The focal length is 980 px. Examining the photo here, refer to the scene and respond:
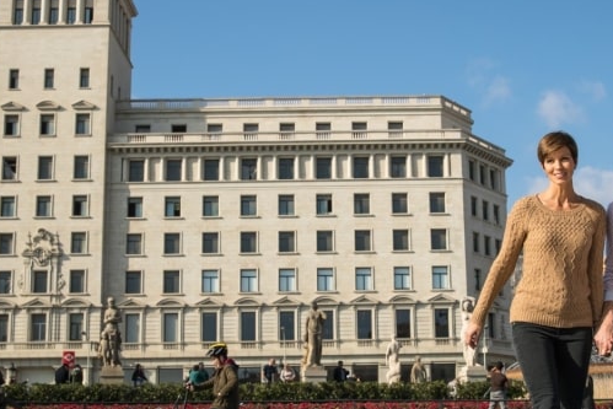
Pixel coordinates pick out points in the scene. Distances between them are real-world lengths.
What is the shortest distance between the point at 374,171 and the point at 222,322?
15.9 m

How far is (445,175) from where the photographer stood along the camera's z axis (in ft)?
241

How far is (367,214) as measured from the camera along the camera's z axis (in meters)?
72.5

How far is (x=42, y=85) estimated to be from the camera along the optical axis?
2941 inches

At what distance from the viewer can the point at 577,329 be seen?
5568 mm

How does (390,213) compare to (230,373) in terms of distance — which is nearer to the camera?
(230,373)

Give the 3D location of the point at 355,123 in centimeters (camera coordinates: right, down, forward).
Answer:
(394, -642, 7807)

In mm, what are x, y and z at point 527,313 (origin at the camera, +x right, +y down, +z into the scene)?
(1272, 629, 5553)

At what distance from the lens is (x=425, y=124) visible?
78096 millimetres

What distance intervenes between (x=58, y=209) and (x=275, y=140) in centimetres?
1656

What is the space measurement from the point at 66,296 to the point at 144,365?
7.34 meters

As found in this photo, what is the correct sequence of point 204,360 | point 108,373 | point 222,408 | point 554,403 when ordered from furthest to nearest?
1. point 204,360
2. point 108,373
3. point 222,408
4. point 554,403

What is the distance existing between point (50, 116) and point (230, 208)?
1497 cm

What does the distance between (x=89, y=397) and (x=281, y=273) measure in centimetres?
4014

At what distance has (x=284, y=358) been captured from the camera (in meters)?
68.3

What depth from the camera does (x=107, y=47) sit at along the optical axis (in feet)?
247

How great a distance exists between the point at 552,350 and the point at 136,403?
26503 mm

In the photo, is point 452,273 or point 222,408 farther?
point 452,273

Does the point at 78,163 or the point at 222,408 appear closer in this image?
the point at 222,408

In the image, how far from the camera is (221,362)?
13330 mm

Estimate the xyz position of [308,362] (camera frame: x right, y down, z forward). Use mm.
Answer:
(113, 6727, 41323)

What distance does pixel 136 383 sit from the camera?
3711cm

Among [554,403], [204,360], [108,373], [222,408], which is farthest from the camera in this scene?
[204,360]
